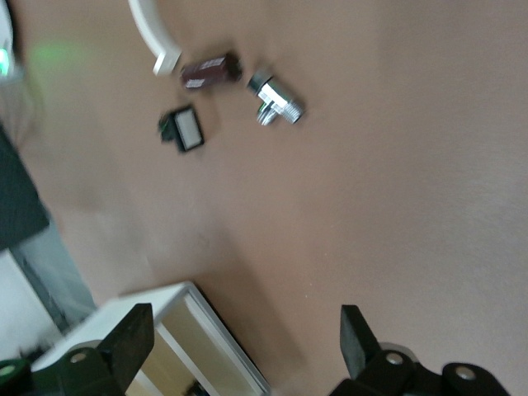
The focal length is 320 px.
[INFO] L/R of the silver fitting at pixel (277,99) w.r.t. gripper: Right.
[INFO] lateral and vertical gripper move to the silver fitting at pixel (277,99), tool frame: Right by 0.020 m / up by 0.145 m.
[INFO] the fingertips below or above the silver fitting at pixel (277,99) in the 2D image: Below.
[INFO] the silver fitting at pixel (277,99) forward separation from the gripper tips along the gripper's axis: 0.148 m.
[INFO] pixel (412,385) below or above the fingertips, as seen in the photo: Below.
